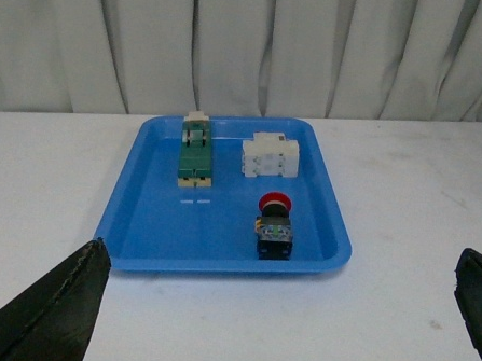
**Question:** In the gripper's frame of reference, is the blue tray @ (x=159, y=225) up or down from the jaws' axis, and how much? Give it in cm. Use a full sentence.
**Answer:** The up/down move of the end effector in its own frame that lines it up with the blue tray @ (x=159, y=225) is 26.1 centimeters down.

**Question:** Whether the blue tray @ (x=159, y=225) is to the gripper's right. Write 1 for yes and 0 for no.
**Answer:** 0

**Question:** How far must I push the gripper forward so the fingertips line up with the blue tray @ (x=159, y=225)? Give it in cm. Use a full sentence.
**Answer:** In the gripper's forward direction, the gap from the tips to the blue tray @ (x=159, y=225) measures 32.4 centimeters.

